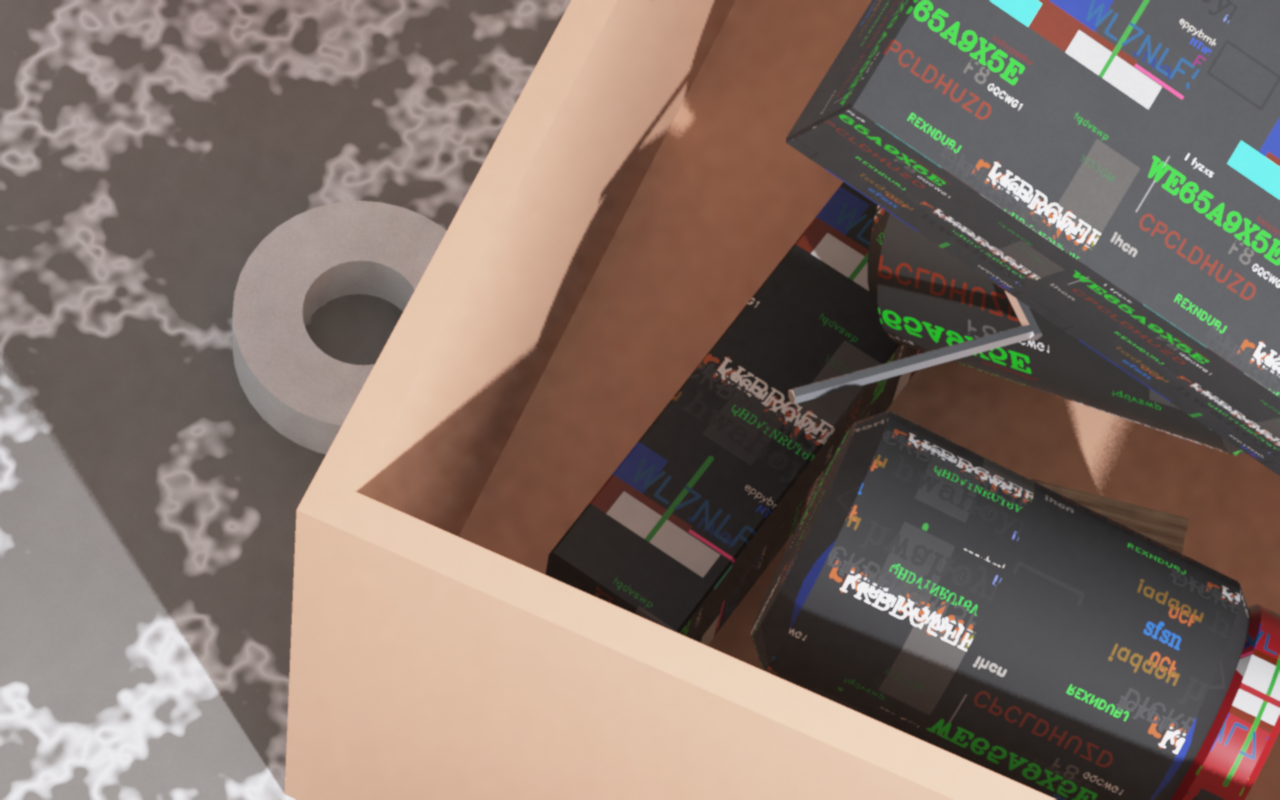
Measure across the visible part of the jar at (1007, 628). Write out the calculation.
Physical size ≈ 12.4 cm
Endpoints: (797, 526), (1267, 755)
Apparent size = √((1267 − 797)² + (755 − 526)²) = 523 px
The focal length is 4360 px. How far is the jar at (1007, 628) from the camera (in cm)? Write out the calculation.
Distance from the camera = focal length × physical size ÷ apparent size = 4360 × 12.4 ÷ 523 = 103.4 cm
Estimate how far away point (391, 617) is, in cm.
100.6
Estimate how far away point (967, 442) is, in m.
1.190
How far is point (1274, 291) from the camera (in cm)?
99.5
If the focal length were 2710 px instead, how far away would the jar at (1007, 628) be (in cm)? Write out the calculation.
Distance from the camera = focal length × physical size ÷ apparent size = 2710 × 12.4 ÷ 523 = 64.3 cm
